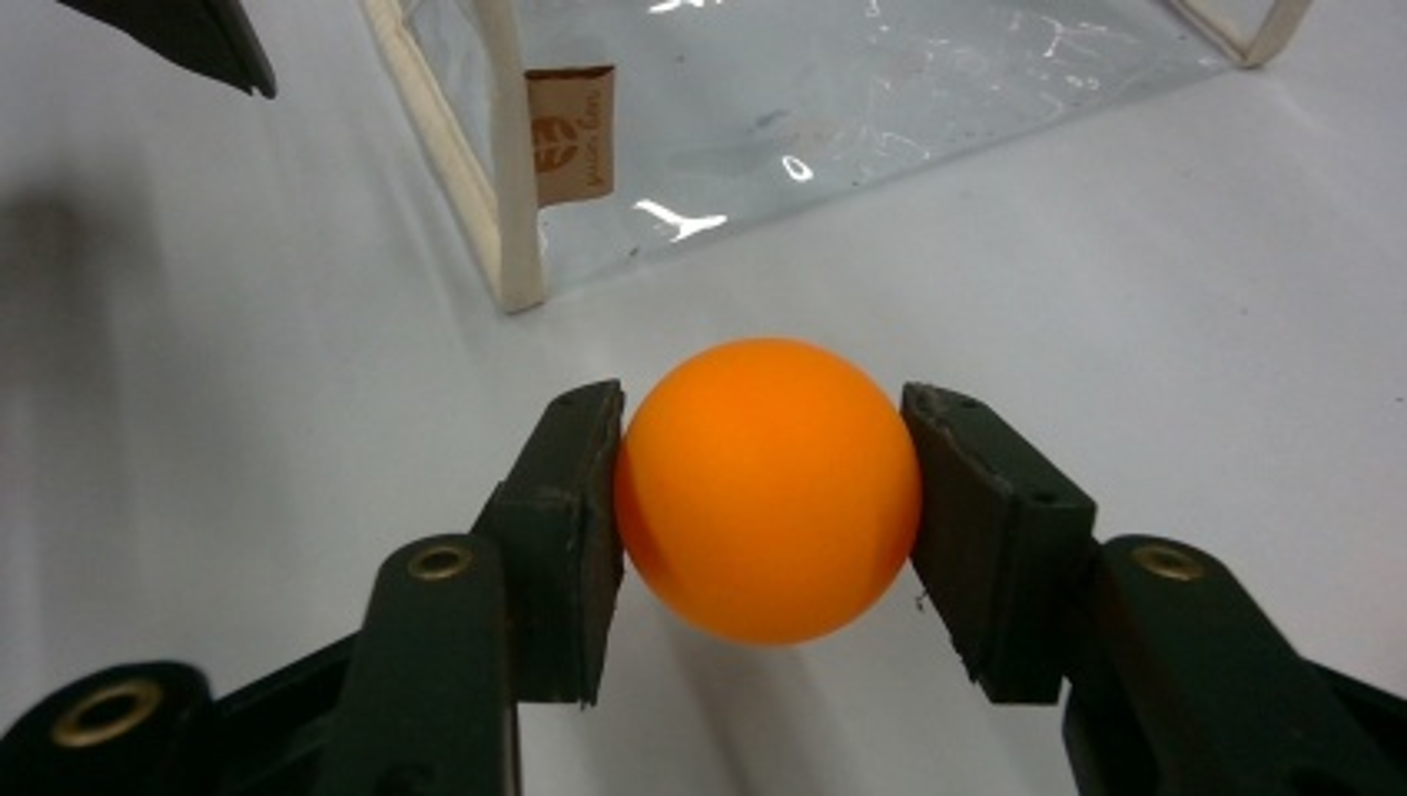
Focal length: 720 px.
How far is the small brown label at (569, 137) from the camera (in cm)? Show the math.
Actual size ≈ 1.6 cm
Endpoints: (532, 137), (612, 137)
Size in pixels = 612 - 532 = 80 px
Depth = focal length * actual size / size in pixels = 720 * 1.6 / 80 = 14.4 cm
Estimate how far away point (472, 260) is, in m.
0.18
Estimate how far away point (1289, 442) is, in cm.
16.0
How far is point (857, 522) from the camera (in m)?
0.07
